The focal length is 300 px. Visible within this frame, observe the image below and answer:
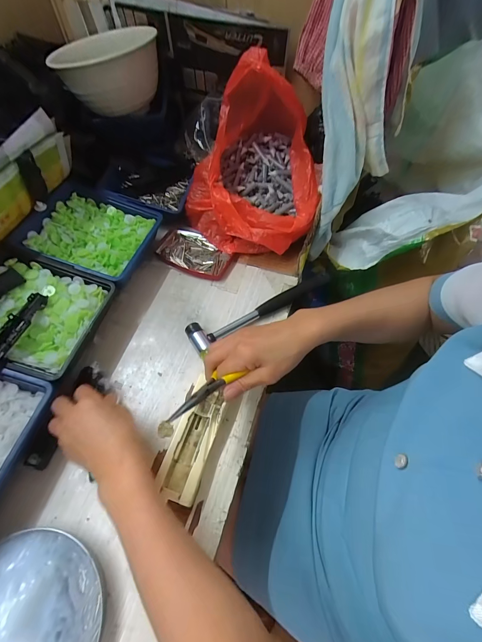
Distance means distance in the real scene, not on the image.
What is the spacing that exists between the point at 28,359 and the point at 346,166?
0.496m

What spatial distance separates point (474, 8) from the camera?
60.5 cm

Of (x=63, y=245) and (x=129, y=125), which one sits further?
(x=129, y=125)

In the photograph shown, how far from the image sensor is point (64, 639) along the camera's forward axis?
0.865 ft

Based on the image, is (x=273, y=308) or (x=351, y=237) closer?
(x=273, y=308)

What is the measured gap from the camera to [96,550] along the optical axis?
0.995 ft

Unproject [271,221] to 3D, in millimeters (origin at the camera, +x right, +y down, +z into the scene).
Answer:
(45, -148, 444)

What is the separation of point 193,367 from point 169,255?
19.8 cm

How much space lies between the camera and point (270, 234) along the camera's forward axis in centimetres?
44.9

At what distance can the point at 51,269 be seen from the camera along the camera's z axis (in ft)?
1.319

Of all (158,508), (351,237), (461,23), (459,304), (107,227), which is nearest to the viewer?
(158,508)

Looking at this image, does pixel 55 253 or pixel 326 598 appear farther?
pixel 55 253

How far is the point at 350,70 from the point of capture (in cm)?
39.5

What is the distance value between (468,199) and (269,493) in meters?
0.539

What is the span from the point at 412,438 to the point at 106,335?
0.389 m

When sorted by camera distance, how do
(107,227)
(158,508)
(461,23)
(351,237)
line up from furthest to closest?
(461,23) > (351,237) > (107,227) > (158,508)

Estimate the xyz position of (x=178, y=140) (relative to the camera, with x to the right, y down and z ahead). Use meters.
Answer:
(-0.115, -0.333, 0.553)

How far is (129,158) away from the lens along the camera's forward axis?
0.521 m

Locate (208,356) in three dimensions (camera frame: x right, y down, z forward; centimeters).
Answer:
(-3.6, 3.9, 32.8)

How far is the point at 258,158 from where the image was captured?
1.771 ft

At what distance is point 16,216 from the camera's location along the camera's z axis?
409 mm

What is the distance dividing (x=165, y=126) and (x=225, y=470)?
1.831 ft

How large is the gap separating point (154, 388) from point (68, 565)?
0.187m
